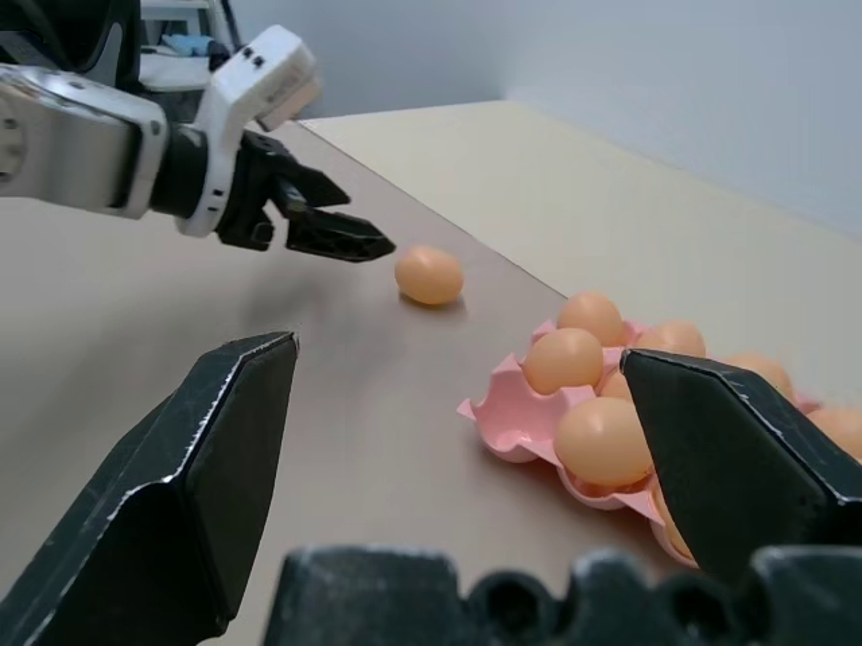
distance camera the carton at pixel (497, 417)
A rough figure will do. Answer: The depth of the carton at pixel (497, 417) is 28 cm.
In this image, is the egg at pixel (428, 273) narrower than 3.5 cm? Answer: no
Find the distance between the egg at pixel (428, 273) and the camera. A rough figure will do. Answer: The z-distance from the camera to the egg at pixel (428, 273) is 36 cm.
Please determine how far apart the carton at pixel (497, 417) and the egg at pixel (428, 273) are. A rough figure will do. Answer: The distance of the carton at pixel (497, 417) from the egg at pixel (428, 273) is about 12 cm.
